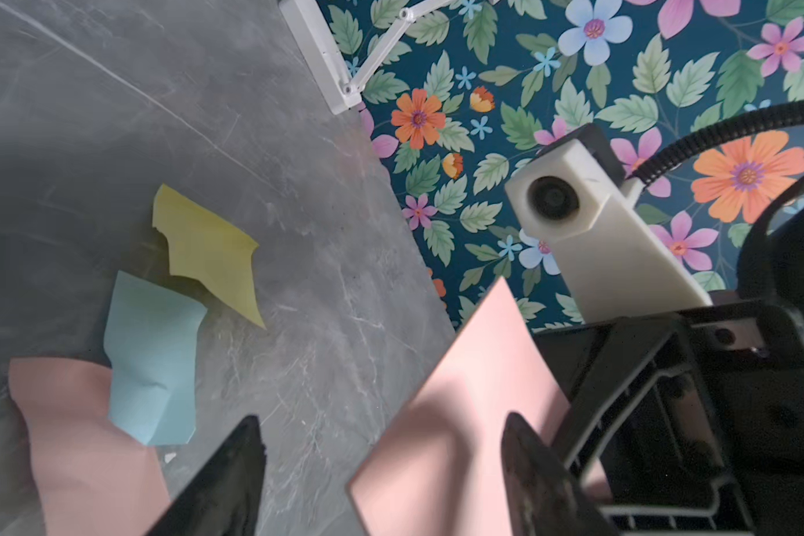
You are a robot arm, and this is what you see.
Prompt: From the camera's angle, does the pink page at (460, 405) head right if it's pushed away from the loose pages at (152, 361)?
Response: yes

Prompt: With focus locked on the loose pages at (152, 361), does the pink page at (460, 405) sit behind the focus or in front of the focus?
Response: in front of the focus

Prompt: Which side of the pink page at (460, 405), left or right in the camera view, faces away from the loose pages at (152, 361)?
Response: right

